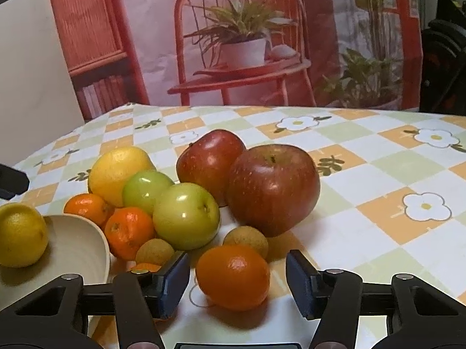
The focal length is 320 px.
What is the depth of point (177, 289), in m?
0.113
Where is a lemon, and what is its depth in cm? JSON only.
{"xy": [16, 234], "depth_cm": 19.9}
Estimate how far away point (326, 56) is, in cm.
97.8
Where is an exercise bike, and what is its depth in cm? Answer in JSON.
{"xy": [452, 58], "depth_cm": 94.9}
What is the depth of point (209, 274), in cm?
14.8
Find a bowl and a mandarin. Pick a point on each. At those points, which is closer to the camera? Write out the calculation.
Bowl: at (72, 259), depth ≈ 22.3 cm
Mandarin: at (233, 277), depth ≈ 14.4 cm
Comparison: 14.4 < 22.3
Closer to the camera: mandarin
